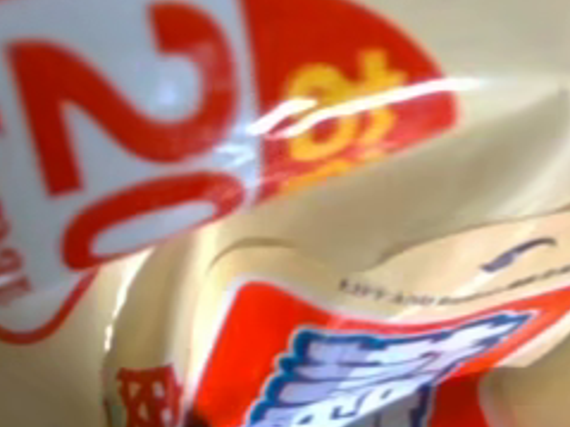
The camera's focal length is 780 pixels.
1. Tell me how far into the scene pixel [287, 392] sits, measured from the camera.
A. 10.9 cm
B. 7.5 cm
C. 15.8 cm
A. 10.9 cm
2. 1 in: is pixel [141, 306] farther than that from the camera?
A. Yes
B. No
A. Yes
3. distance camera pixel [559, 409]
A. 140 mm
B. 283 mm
A. 140 mm
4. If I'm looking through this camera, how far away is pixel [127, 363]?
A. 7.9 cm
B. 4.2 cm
A. 7.9 cm
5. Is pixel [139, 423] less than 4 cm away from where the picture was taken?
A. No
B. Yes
A. No
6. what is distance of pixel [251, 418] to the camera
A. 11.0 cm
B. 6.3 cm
A. 11.0 cm
